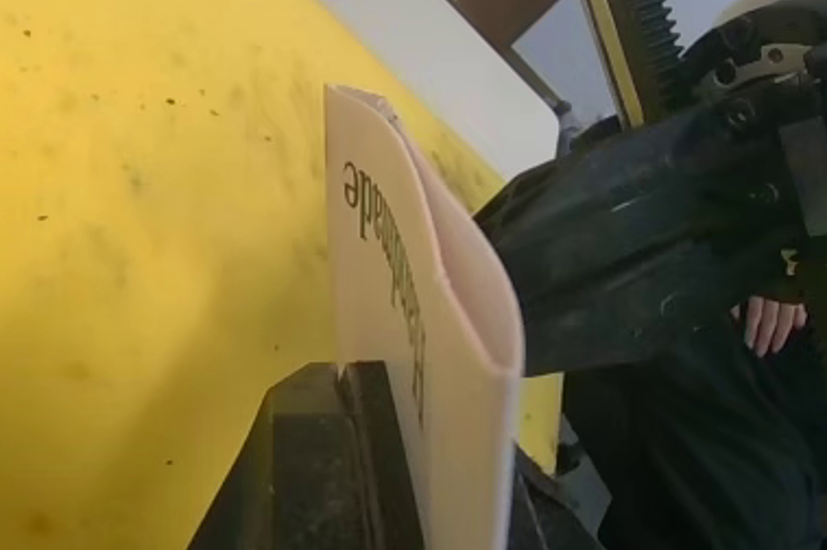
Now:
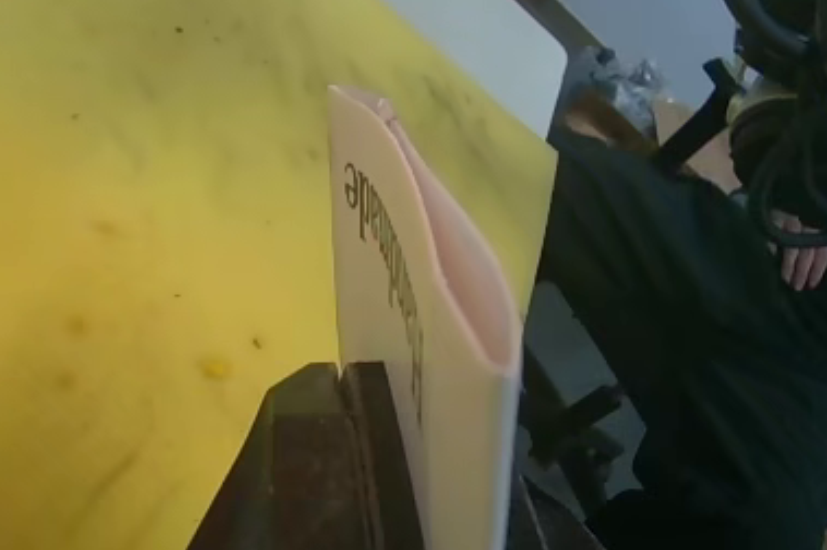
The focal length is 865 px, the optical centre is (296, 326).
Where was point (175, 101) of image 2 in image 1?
[167, 191]
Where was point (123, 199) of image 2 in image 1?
[104, 327]
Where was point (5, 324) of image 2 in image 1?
out of view
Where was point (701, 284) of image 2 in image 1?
[669, 351]
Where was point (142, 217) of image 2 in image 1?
[128, 349]
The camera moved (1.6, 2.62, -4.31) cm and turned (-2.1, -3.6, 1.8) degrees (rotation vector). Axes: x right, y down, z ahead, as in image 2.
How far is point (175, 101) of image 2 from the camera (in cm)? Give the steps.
Match in image 1: (167, 191)
Lens distortion: small
Corrected for the turn = (167, 191) rotated by (2.1, 3.6, -1.8) degrees = (217, 163)
Disparity in y = 163 − 101 = 62 px
Pixels from centre = 163 − 326 = -163 px
Depth = (focal length × move down − pixels from centre × move ahead) ÷ disparity = (865 × 2.62 − (-163) × (-4.31)) ÷ 62 = (2266.3 − 702.53) ÷ 62 = 1563.77 ÷ 62 = 25.2 cm
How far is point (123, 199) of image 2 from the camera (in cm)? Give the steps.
Match in image 1: (104, 327)
Lens distortion: small
Corrected for the turn = (104, 327) rotated by (2.1, 3.6, -1.8) degrees = (160, 301)
Disparity in y = 301 − 199 = 102 px
Pixels from centre = 301 − 326 = -25 px
Depth = (focal length × move down − pixels from centre × move ahead) ÷ disparity = (865 × 2.62 − (-25) × (-4.31)) ÷ 102 = (2266.3 − 107.75) ÷ 102 = 2158.55 ÷ 102 = 21.2 cm
